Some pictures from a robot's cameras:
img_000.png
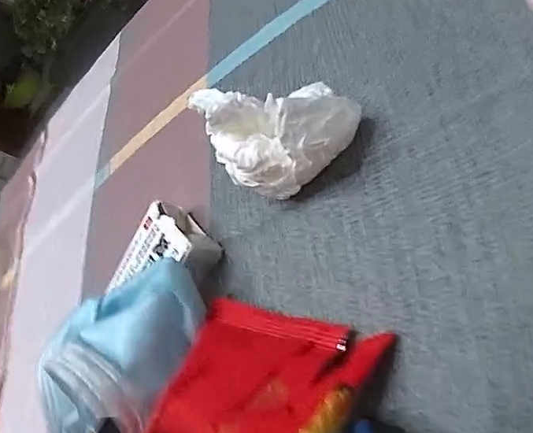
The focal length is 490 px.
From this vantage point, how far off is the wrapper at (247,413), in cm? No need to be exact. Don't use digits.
Eleven centimetres.
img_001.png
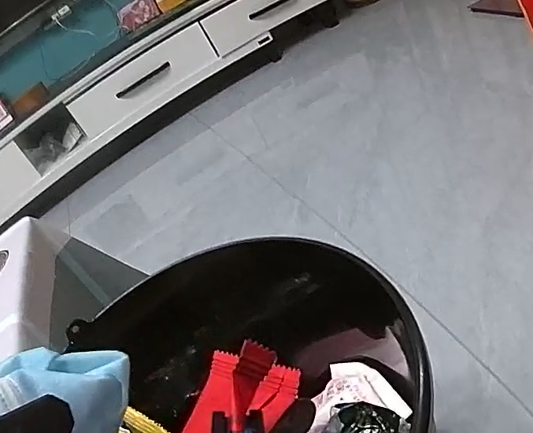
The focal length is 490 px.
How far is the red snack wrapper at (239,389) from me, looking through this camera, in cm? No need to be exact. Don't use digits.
Eleven centimetres.
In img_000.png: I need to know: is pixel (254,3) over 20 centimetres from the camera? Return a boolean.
True
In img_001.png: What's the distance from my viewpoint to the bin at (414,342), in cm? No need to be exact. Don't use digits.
Seventeen centimetres.
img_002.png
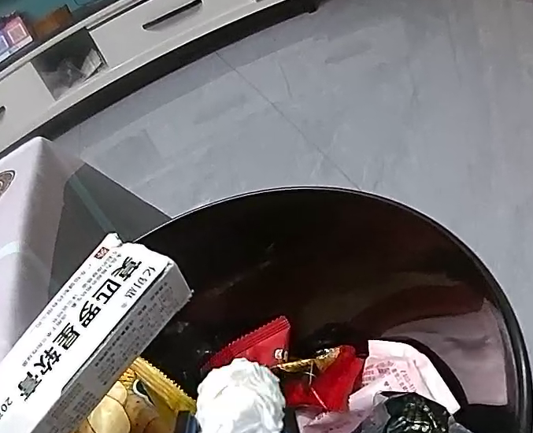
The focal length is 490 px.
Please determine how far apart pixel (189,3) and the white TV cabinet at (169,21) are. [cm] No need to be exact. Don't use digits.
Ten centimetres.
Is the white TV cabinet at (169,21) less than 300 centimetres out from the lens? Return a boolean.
True
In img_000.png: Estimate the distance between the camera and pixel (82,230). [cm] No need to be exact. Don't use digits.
Thirty-two centimetres.
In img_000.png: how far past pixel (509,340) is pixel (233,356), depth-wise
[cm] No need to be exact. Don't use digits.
Three centimetres.
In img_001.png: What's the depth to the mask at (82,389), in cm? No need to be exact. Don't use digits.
Sixteen centimetres.
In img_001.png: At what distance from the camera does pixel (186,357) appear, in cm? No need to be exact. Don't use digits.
Thirty centimetres.
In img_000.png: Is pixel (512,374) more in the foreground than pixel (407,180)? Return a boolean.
True
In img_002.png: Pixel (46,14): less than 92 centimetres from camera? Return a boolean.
False
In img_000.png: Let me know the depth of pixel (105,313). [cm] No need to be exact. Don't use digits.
Sixteen centimetres.
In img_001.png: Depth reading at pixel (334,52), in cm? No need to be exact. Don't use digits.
One hundred seventy-eight centimetres.
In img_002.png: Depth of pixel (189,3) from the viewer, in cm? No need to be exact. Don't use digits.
One hundred sixty-eight centimetres.
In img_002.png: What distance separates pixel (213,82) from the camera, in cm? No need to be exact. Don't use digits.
One hundred fifty-eight centimetres.
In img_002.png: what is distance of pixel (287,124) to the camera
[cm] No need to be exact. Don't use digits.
One hundred twenty centimetres.
